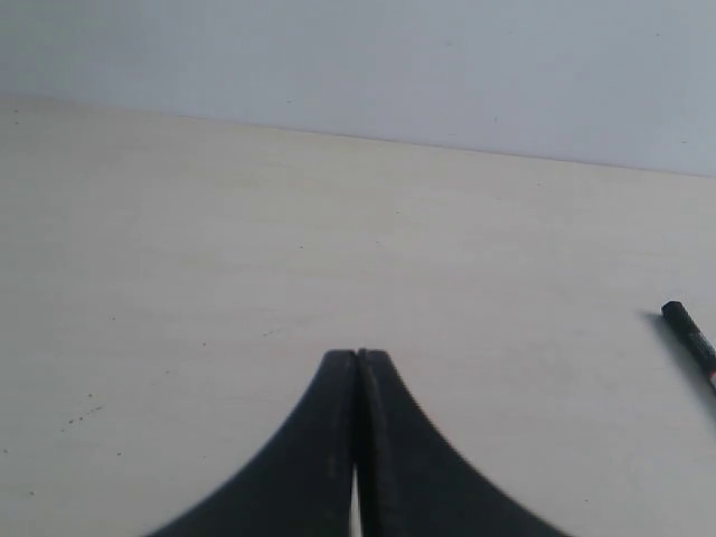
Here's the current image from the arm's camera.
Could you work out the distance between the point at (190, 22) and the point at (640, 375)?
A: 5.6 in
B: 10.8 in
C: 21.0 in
C
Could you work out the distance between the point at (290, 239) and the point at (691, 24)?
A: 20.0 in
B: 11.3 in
A
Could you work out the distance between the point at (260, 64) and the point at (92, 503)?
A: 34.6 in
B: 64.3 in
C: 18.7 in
C
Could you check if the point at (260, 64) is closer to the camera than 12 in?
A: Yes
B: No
B
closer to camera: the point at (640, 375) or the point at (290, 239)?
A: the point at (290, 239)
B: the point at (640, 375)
B
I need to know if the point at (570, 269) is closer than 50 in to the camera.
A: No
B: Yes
B
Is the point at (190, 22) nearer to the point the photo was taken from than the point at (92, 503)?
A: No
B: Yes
A
